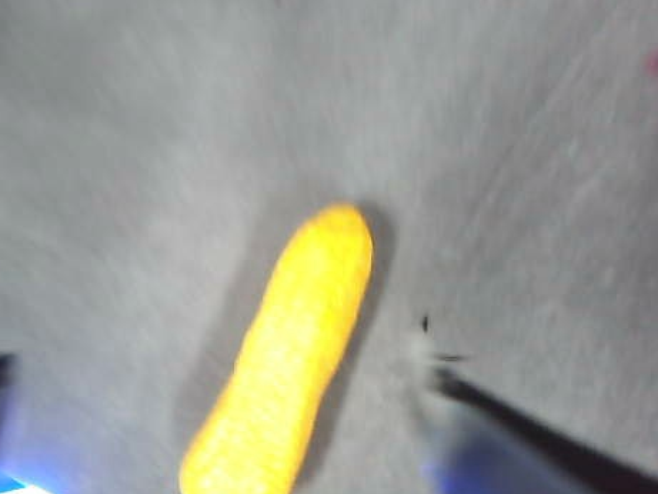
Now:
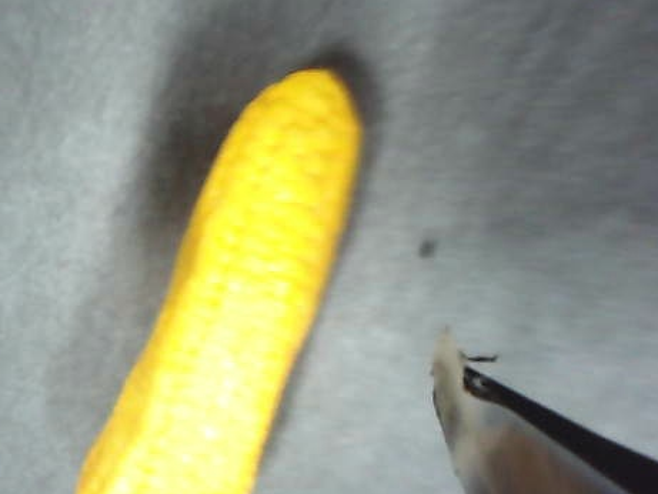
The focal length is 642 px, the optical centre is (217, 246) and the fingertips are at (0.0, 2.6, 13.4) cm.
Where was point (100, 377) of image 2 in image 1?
[206, 403]
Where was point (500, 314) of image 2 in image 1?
[476, 368]
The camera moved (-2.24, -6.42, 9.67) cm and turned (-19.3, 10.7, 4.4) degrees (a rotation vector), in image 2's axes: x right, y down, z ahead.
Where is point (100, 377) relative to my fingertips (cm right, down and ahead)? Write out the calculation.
In image 1: (206, 403)
Lens distortion: small
With the camera's turn undone = (206, 403) rotated by (19.3, -10.7, -4.4) degrees = (89, 189)
Parallax in y = 189 − 377 = -188 px
Pixels from centre = 189 − 246 = -57 px
Depth = (focal length × move down − pixels from centre × move ahead) / parallax = (642 × (-6.42) − (-57) × 9.67) / (-188) = (-4121.64 − (-551.19)) / (-188) = -3570.45 / (-188) = 19.0 cm
Right of the camera = (x − centre x) × depth / focal length = (100 − 217) × 19.0 / 642 = -3.5 cm
Down from the camera = (y − centre y) × depth / focal length = (377 − 246) × 19.0 / 642 = 3.9 cm
Offset = (right, down, depth) − fingertips = (-3.5, 3.9, 19.0) − (0.0, 2.6, 13.4) = (-3.5, 1.3, 5.6) cm
If I closed now, would that point be between the fingertips? no
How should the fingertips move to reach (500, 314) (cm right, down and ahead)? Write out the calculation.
In image 1: (476, 368)
Lens distortion: small
With the camera's turn undone = (476, 368) rotated by (19.3, -10.7, -4.4) degrees = (344, 134)
Parallax in y = 134 − 314 = -180 px
Pixels from centre = 134 − 246 = -112 px
Depth = (focal length × move down − pixels from centre × move ahead) / parallax = (642 × (-6.42) − (-112) × 9.67) / (-180) = (-4121.64 − (-1083.04)) / (-180) = -3038.6 / (-180) = 16.9 cm
Right of the camera = (x − centre x) × depth / focal length = (500 − 217) × 16.9 / 642 = 7.4 cm
Down from the camera = (y − centre y) × depth / focal length = (314 − 246) × 16.9 / 642 = 1.8 cm
Offset = (right, down, depth) − fingertips = (7.4, 1.8, 16.9) − (0.0, 2.6, 13.4) = (7.4, -0.8, 3.5) cm
If I closed now, would that point be between the fingertips? no
